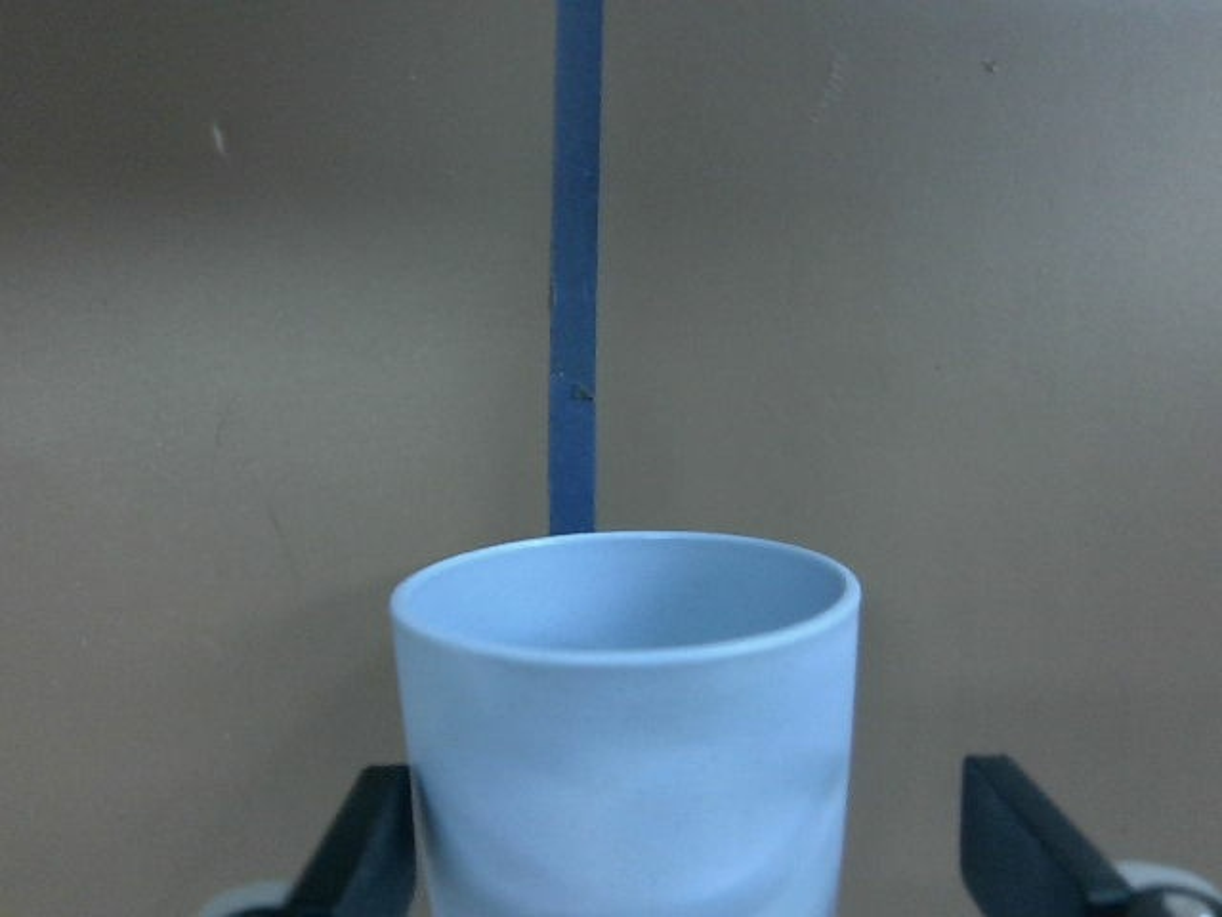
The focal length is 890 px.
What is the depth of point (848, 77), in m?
0.196
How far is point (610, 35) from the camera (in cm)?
19.2
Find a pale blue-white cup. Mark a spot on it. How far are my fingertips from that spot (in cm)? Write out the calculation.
Where the fingertips would meet: at (680, 780), depth ≈ 16.0 cm
Pale blue-white cup: at (631, 698), depth ≈ 12.9 cm
Forward = object depth - fingertip depth = 12.9 - 16.0 = -3.1 cm
Right of the fingertips ≈ -1.0 cm
Down from the fingertips ≈ -2.3 cm
Distance = sqrt(forward^2 + right^2 + down^2) = sqrt((-3.1)^2 + (-1.0)^2 + (-2.3)^2) = 4.0 cm
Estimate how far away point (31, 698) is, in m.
0.187
